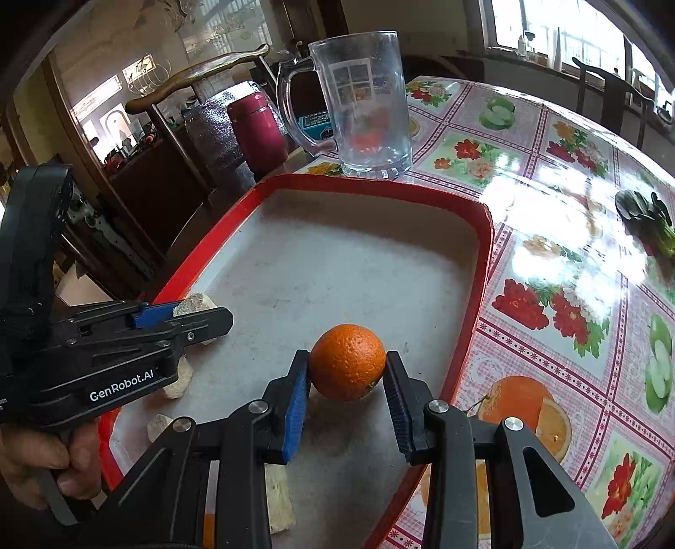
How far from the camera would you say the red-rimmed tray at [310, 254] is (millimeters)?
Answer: Depth: 196 millimeters.
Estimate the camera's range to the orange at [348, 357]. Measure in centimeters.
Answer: It's about 10.3 centimeters away.
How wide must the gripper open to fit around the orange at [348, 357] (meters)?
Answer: 0.032 meters wide.
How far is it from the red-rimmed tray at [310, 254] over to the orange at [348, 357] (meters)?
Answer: It comes to 0.111 meters.
